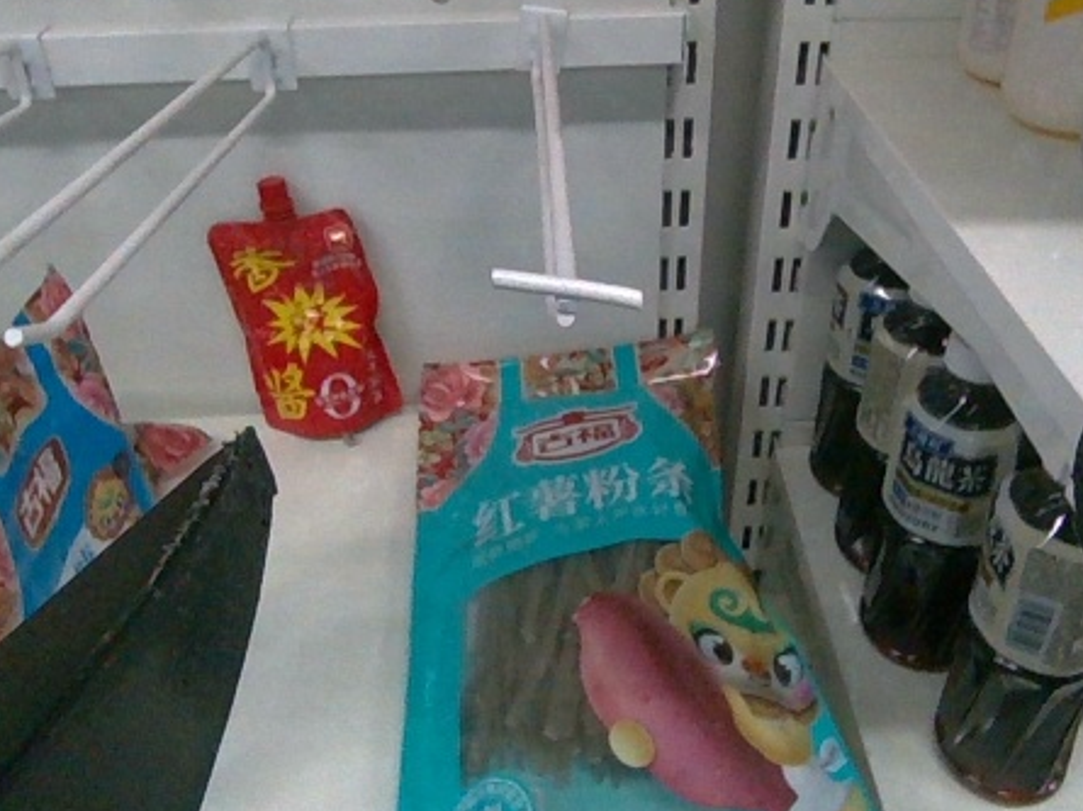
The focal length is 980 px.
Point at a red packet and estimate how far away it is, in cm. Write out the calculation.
Location: (295, 271)
Edges: (241, 326), (373, 285)
Apparent span = √((373 − 241)² + (326 − 285)²) = 138 px
Real span ≈ 8.9 cm
Distance = focal length × real span ÷ apparent span = 980 × 8.9 ÷ 138 = 63.2 cm
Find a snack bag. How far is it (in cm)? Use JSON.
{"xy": [602, 668], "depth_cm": 43.2}
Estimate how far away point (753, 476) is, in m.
0.733
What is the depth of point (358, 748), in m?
0.447
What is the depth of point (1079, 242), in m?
0.375
